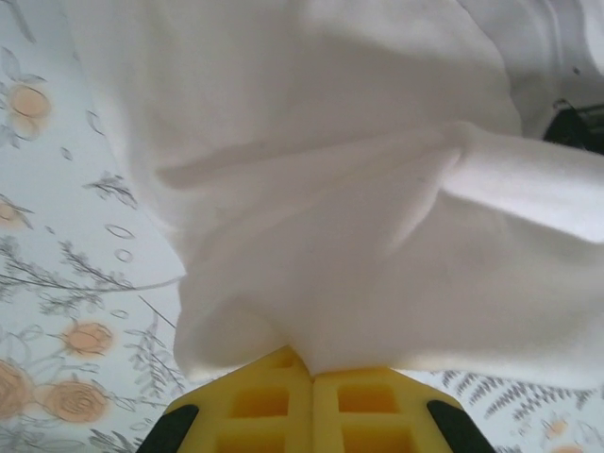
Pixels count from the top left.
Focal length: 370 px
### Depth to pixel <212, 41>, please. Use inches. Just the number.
5.6

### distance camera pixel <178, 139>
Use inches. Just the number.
5.9

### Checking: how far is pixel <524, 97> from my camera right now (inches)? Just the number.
6.5

